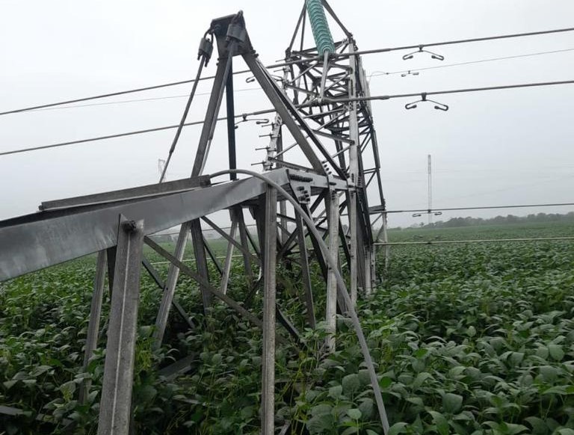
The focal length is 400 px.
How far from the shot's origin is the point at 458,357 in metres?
2.57

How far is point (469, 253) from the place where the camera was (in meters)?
9.02

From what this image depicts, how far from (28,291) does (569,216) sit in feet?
186

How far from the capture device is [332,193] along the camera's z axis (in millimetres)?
4074

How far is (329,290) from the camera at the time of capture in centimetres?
354

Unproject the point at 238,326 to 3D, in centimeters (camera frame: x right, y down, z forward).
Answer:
(-46, 104, 379)

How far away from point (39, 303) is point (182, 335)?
8.20ft

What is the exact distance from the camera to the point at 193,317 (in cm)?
394

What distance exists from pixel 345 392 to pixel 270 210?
42.7 inches

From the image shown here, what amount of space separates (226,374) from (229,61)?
7.94 ft

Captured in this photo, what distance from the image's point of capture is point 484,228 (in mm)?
47156

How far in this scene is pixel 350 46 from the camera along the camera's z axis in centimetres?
720

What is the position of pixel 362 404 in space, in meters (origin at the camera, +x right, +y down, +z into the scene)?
(0.37, 0.92, 1.96)

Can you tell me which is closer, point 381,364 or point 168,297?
point 381,364

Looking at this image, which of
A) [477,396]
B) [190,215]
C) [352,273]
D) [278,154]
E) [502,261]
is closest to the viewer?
[190,215]

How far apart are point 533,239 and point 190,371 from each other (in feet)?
21.4

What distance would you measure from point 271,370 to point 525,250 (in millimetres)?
9186

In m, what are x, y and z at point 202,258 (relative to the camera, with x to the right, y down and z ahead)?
(-0.78, 0.38, 3.70)

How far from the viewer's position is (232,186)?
6.69ft

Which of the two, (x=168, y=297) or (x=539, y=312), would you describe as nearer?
(x=168, y=297)

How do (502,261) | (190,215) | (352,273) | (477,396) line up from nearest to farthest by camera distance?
(190,215)
(477,396)
(352,273)
(502,261)

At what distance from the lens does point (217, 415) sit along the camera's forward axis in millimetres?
2305

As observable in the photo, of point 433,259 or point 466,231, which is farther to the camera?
point 466,231
